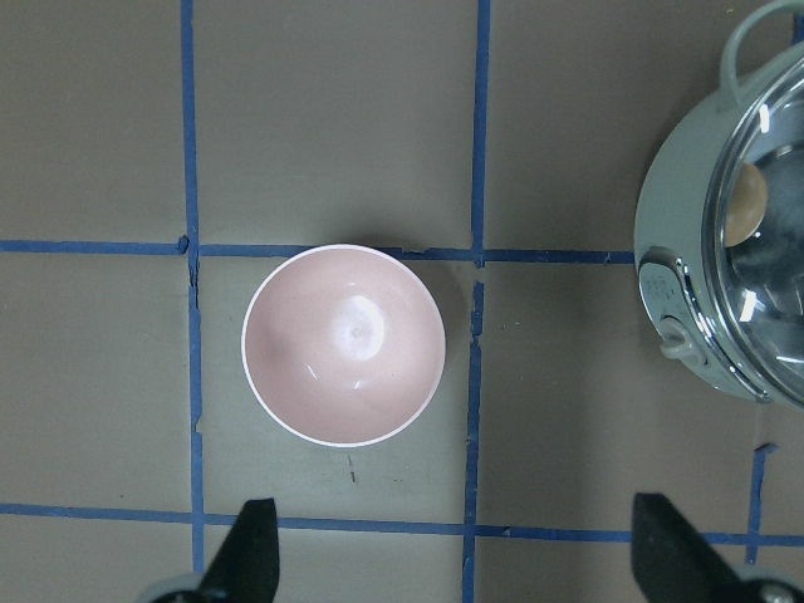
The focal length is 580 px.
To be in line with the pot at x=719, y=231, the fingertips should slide 175 mm to the right.
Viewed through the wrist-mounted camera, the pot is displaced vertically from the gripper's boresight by 80 mm up.
